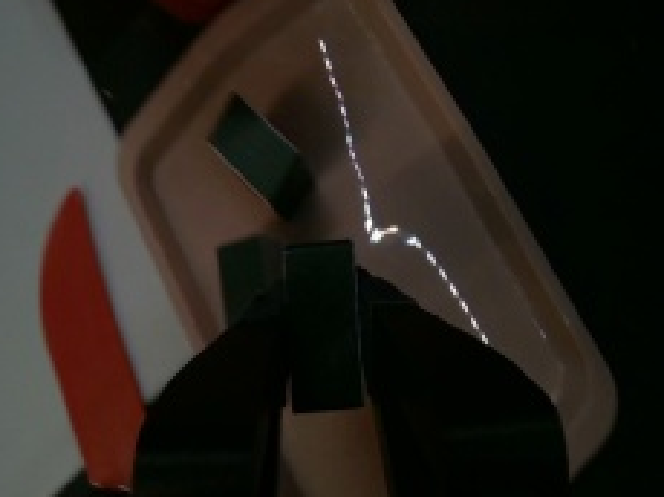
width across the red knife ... 3.9 cm.
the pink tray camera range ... 22.1 cm.
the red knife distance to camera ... 22.4 cm.
